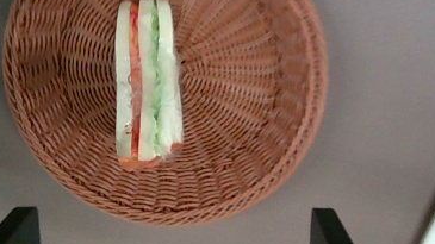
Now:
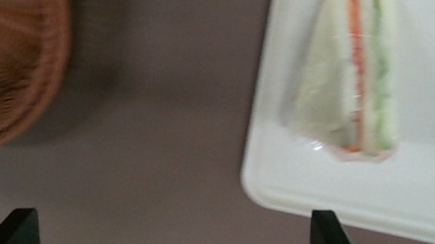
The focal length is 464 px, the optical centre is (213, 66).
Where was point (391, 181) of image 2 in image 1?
out of view
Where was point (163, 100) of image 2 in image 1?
[354, 192]
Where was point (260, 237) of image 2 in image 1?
out of view
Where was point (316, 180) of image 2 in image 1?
out of view
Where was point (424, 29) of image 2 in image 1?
out of view
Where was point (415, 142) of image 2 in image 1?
out of view
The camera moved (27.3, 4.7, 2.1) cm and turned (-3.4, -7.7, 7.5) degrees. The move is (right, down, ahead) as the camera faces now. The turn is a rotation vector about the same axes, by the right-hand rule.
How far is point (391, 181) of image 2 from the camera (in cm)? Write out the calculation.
In image 1: out of view, so can't triangulate
Depth by eye ≈ 42.5 cm
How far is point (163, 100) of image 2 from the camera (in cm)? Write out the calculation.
In image 1: (354, 192)
Lens distortion: small
Without the rotation = (354, 192) rotated by (3.4, 7.7, -7.5) degrees = (437, 145)
Disparity in x = 437 − 163 = 274 px
Pixels from centre = 437 − 213 = 224 px
Depth = (focal length × move right − pixels from centre × move ahead) ÷ disparity = (464 × 27.3 − 224 × 2.1) ÷ 274 = (12667.2 − 470.4) ÷ 274 = 12196.8 ÷ 274 = 44.5 cm
